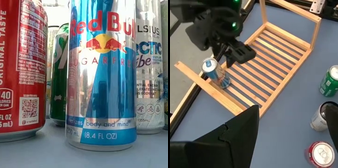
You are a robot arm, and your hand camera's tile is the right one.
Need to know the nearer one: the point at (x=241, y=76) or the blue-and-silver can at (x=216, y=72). The blue-and-silver can at (x=216, y=72)
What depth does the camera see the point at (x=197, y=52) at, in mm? About 1719 mm
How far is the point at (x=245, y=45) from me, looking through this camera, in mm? About 385 mm
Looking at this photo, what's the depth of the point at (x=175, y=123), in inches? About 22.2 in
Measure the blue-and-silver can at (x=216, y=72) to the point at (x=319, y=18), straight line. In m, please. About 0.376 m
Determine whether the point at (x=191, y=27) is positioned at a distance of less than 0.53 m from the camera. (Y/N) Y
